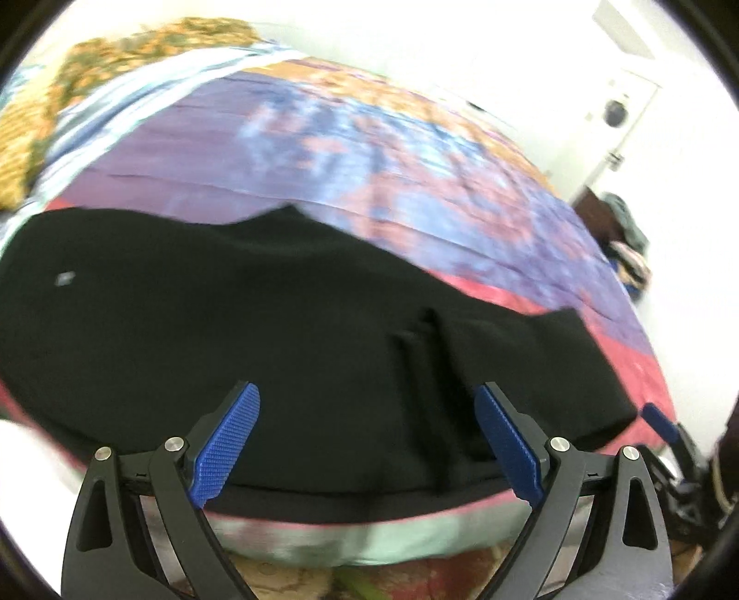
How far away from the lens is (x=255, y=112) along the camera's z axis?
0.42 m

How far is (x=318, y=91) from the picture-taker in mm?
617

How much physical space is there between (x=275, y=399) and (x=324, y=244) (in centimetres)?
13.7

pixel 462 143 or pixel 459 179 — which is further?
pixel 462 143

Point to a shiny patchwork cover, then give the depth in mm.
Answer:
(370,153), 447 mm

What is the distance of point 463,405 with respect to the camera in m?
0.19

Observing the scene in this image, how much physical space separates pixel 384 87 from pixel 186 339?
1.20 metres

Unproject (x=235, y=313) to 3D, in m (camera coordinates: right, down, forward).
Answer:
(-0.092, 0.006, 0.187)

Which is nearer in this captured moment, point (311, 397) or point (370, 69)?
point (311, 397)

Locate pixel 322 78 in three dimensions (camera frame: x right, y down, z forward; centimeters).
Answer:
(-15.0, -77.8, 74.0)

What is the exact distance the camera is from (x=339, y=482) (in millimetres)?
145

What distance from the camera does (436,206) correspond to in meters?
0.41

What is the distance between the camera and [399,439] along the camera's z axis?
17.4cm

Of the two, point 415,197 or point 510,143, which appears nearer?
point 415,197

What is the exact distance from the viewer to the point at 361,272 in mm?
255

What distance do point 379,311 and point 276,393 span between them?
10.9cm

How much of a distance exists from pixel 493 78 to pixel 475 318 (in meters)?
2.37

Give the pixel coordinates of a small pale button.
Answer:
(65,278)

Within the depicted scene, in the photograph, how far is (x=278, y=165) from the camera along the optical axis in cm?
34.0
